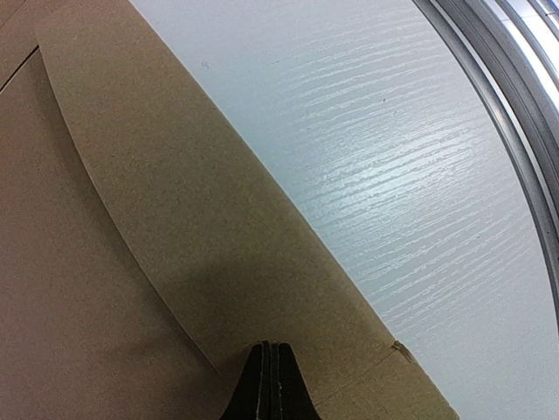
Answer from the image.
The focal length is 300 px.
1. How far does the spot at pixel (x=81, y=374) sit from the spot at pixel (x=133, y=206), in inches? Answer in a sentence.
The Euclidean distance from the spot at pixel (x=133, y=206) to the spot at pixel (x=81, y=374) measures 3.3 inches.
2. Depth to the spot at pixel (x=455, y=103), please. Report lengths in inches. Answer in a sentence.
The spot at pixel (x=455, y=103) is at a depth of 4.2 inches.
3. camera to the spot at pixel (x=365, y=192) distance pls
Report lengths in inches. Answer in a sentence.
The distance between the camera and the spot at pixel (x=365, y=192) comes out to 4.2 inches.
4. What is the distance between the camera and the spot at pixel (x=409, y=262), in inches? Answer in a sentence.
In this image, the depth of the spot at pixel (x=409, y=262) is roughly 4.0 inches.
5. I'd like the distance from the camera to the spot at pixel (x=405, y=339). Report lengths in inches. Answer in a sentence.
The camera sees the spot at pixel (x=405, y=339) at a depth of 3.8 inches.
